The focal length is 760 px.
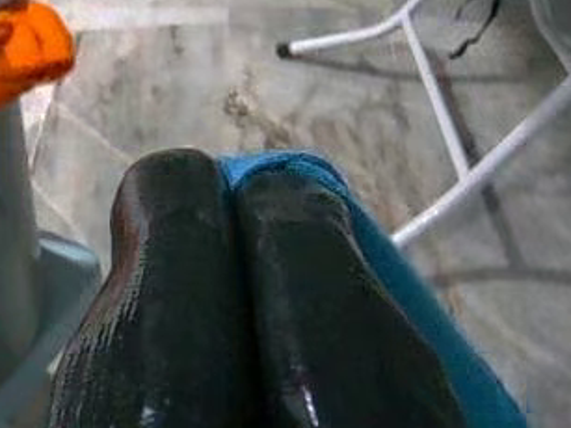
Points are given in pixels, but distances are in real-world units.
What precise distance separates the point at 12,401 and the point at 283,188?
600 mm

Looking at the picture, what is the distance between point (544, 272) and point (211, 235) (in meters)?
1.087

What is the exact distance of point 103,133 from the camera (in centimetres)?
125.5

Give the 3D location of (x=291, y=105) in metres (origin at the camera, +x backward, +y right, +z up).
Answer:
(-1.328, 0.008, 0.189)

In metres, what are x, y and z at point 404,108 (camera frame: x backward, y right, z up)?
(-1.339, 0.201, 0.182)

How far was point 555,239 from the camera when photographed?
1.149 metres

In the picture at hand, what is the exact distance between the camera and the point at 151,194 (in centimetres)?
8.2

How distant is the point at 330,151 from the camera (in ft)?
4.109

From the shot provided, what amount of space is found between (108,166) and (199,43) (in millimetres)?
368

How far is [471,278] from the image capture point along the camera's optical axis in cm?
108.7

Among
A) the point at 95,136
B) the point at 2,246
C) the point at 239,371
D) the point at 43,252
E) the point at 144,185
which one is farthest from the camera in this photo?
the point at 95,136

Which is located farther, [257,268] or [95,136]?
[95,136]

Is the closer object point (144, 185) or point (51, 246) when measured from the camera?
point (144, 185)

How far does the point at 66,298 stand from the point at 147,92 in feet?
2.348

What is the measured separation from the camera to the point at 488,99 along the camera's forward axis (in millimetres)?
1371

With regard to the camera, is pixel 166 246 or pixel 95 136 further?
pixel 95 136

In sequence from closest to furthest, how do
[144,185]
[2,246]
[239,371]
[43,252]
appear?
[239,371], [144,185], [2,246], [43,252]

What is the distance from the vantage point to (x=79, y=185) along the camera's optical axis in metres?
1.172

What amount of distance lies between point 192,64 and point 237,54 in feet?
0.287

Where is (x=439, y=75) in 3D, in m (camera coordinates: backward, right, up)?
(-1.414, 0.275, 0.252)

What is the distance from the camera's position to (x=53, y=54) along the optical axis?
41.3 centimetres

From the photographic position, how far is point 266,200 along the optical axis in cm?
8.5

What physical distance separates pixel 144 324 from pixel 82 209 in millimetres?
1112
